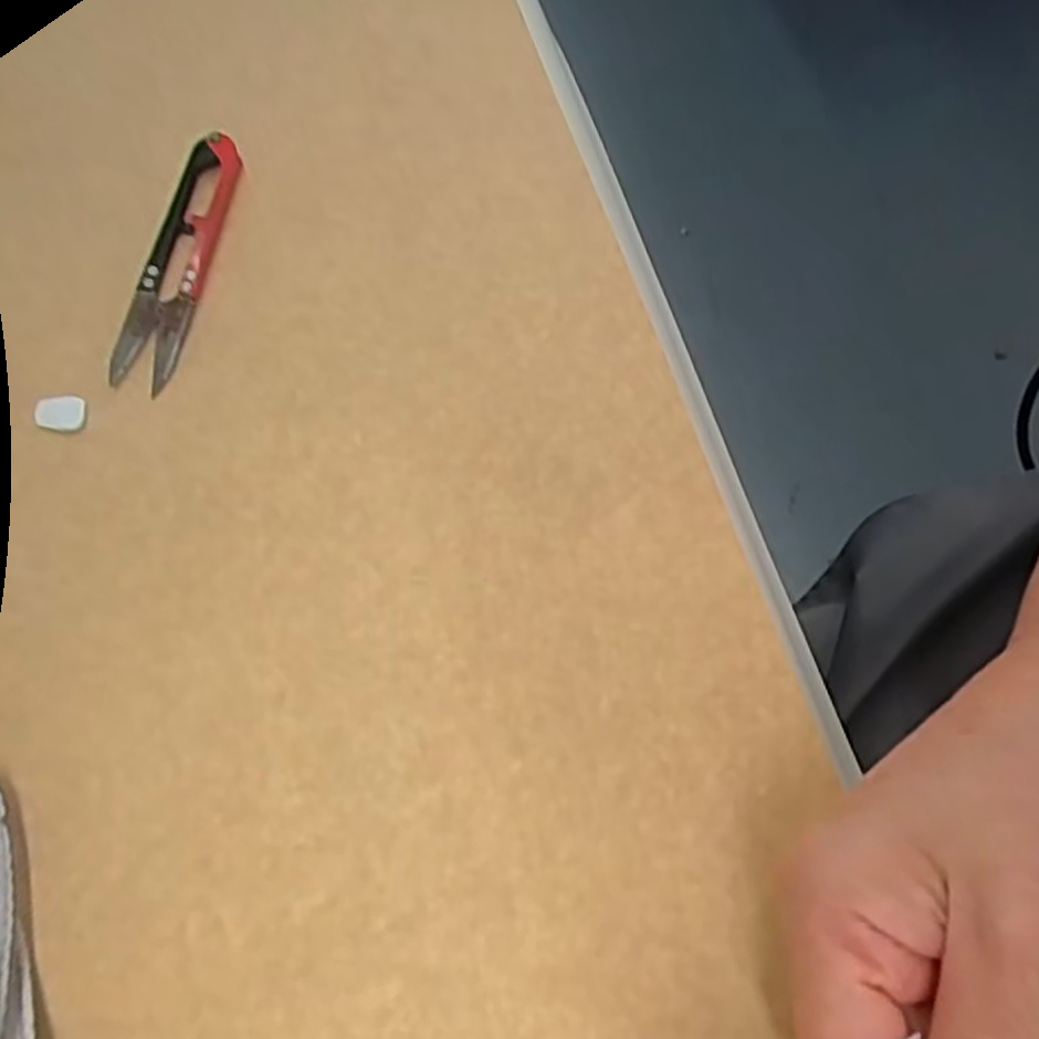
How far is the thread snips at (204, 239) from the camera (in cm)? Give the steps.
Edges: (212, 132), (119, 385)
Physical span ≈ 10.0 cm
Span in the image = √((212 − 119)² + (385 − 132)²) = 270 px
Focal length ≈ 870 px
Distance = focal length × physical span ÷ span in the image = 870 × 10.0 ÷ 270 = 32.2 cm
